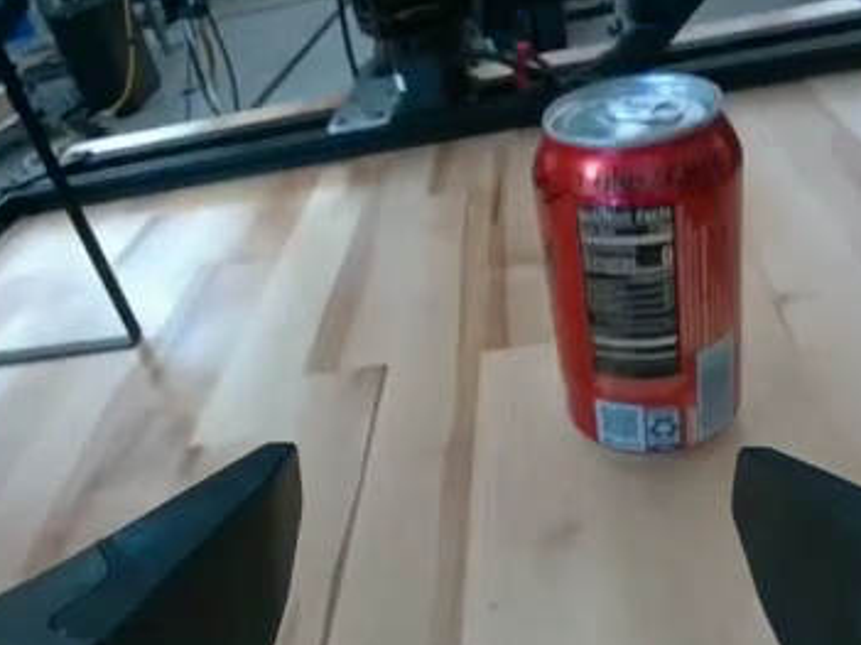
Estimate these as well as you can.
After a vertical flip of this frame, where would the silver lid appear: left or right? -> right
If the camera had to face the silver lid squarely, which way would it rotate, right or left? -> right
